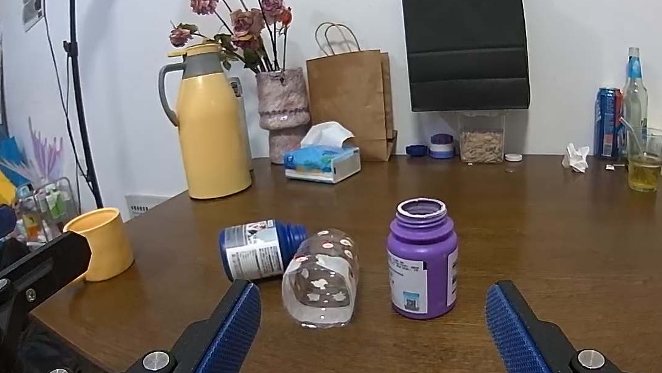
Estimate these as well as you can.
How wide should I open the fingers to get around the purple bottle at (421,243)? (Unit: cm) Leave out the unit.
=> 5.8
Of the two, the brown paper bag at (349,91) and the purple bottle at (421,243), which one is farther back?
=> brown paper bag
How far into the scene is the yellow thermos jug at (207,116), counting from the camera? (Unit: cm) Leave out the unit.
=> 66.4
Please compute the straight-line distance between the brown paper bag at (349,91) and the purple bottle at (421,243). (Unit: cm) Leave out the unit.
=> 63.8
